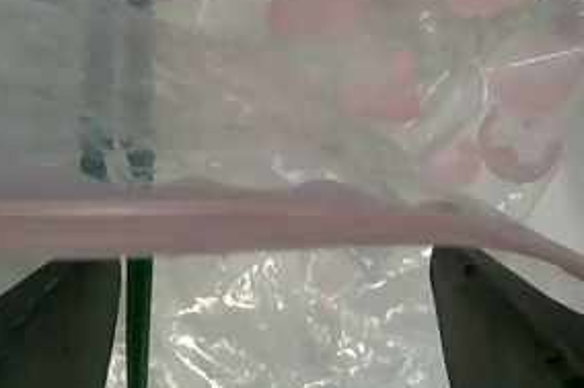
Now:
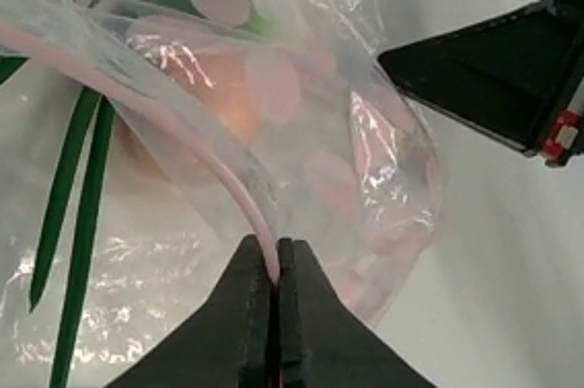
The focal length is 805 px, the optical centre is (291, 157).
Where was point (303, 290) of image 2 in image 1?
on the gripper
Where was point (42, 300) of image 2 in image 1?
moved
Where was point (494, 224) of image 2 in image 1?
out of view
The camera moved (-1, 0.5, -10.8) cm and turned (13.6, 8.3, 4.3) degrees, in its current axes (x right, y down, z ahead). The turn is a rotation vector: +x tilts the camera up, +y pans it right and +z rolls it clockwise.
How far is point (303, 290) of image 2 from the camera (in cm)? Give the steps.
Match in image 1: it moves with the camera, so can't triangulate
Estimated depth ≈ 11.4 cm
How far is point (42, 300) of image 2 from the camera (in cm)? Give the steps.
Match in image 1: it moved, so can't triangulate
Estimated depth ≈ 26.2 cm
